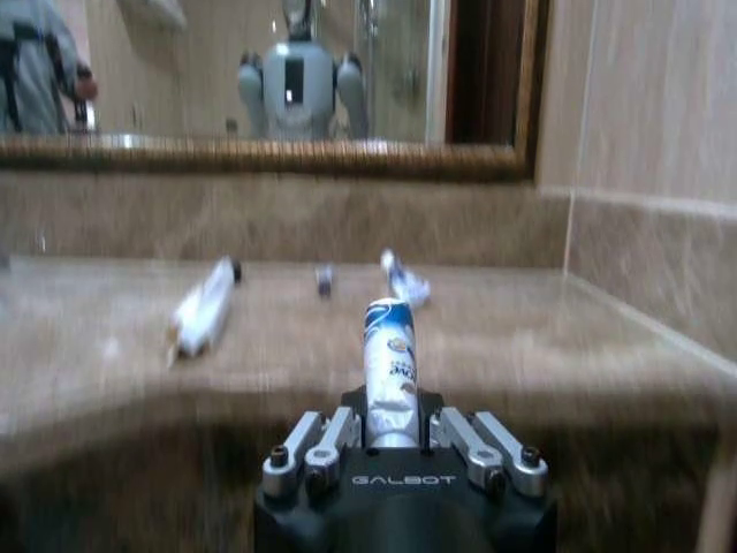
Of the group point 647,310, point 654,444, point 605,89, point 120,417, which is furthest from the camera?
point 605,89

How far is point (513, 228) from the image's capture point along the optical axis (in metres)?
0.734

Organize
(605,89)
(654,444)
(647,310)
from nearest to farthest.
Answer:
1. (654,444)
2. (647,310)
3. (605,89)

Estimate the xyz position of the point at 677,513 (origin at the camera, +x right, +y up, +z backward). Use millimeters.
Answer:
(347, -194, -425)

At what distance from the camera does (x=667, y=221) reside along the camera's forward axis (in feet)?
1.636

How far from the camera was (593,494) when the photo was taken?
42.0cm

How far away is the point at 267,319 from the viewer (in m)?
0.498

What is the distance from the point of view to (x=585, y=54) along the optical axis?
69.2 cm

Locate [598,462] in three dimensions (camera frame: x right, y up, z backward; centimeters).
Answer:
(24.8, -14.6, -40.9)

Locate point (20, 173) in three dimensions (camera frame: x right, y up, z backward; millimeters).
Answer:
(-664, 158, -708)

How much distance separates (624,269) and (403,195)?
1.232 feet

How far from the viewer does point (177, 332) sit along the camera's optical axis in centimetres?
39.3

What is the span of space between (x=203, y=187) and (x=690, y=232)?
30.06 inches

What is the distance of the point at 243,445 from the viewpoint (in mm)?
368

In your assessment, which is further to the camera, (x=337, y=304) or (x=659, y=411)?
(x=337, y=304)

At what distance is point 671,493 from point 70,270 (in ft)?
3.088

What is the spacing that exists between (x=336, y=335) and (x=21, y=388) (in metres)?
0.300

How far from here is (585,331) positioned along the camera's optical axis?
1.600 ft

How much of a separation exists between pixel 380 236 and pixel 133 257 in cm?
48.6

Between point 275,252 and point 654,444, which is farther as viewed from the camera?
point 275,252

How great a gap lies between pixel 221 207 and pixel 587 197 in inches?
26.78

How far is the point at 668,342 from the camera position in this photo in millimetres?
468

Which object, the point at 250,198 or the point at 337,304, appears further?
the point at 250,198
